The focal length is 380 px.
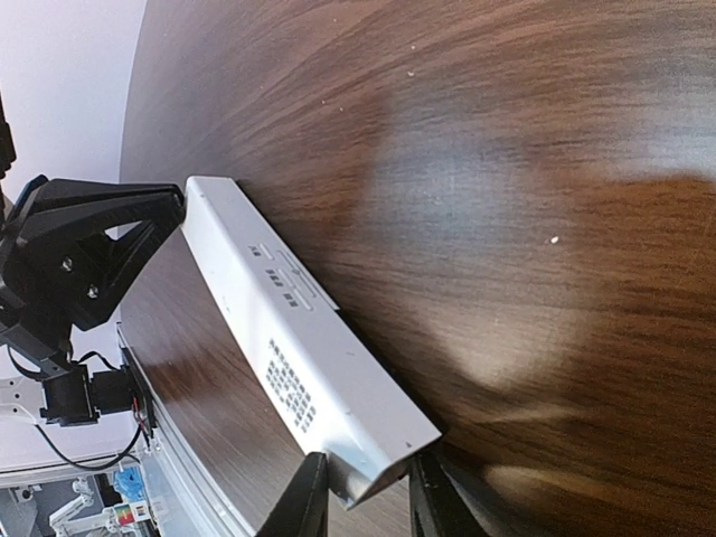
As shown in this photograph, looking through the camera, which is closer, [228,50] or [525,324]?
[525,324]

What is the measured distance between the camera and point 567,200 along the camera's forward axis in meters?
0.069

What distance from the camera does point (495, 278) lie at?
83 mm

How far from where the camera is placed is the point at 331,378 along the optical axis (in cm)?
9.2

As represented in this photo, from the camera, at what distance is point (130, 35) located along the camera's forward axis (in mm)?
541

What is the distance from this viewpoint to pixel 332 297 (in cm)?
12.5

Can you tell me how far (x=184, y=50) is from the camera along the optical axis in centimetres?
26.3

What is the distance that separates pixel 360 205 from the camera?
4.46 inches

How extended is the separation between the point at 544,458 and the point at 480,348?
0.031 meters

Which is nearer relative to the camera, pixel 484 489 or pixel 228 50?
pixel 484 489

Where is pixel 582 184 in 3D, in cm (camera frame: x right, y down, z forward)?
(4.4, -1.6, 6.6)

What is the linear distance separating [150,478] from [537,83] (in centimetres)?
76.6

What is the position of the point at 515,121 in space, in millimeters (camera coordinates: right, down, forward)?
(34, -32, 76)

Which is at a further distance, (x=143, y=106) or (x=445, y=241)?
(x=143, y=106)

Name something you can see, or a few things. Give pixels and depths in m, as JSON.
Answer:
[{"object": "remote", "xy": [290, 348], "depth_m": 0.099}]

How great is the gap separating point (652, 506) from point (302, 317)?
0.338 feet

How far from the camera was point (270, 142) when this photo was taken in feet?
0.500

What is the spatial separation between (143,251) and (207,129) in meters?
0.091
